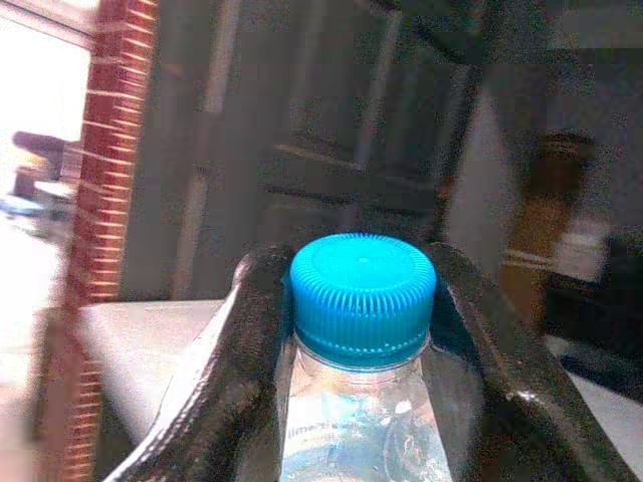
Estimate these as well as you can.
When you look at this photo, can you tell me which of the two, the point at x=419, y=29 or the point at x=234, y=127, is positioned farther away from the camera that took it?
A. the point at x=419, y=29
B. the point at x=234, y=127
A
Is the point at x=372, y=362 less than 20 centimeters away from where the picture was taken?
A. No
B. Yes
B
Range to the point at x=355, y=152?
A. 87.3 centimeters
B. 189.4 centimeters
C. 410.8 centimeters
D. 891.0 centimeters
A
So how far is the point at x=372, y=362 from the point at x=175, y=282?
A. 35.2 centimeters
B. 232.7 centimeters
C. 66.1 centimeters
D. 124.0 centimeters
C
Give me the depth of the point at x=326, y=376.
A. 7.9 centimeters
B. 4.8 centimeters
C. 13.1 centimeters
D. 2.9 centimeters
A
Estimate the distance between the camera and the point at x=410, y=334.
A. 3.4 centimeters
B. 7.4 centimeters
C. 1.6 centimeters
B
